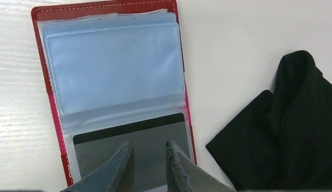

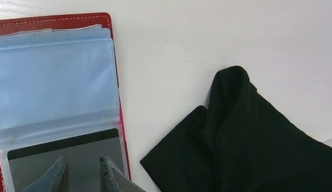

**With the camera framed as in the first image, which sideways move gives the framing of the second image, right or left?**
Right

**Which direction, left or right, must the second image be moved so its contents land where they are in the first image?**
Right

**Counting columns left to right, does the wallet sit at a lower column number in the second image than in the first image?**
Yes

